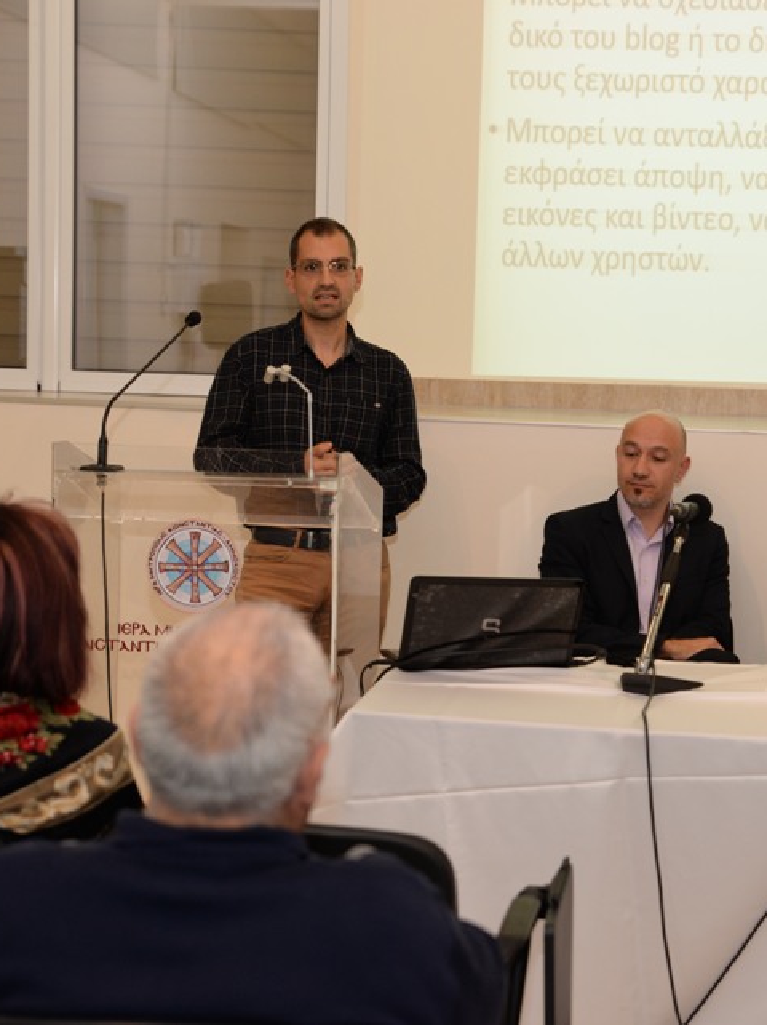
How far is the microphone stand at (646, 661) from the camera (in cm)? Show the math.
Edges: (686, 520), (631, 694)
Actual size across the view: about 38.0 cm
Size in the image = sqrt((686 - 631)^2 + (694 - 520)^2) = 182 px
Focal length: about 2470 px
Distance = focal length * actual size / size in the image = 2470 * 38.0 / 182 = 515.7 cm
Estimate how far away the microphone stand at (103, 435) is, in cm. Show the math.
Edges: (189, 310), (99, 474)
Actual size across the view: about 40.0 cm
Size in the image = sqrt((189 - 99)^2 + (474 - 310)^2) = 187 px
Distance = focal length * actual size / size in the image = 2470 * 40.0 / 187 = 528.3 cm
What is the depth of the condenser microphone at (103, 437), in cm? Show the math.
Edges: (185, 314), (97, 474)
Actual size across the view: about 39.2 cm
Size in the image = sqrt((185 - 97)^2 + (474 - 314)^2) = 183 px
Distance = focal length * actual size / size in the image = 2470 * 39.2 / 183 = 529.1 cm
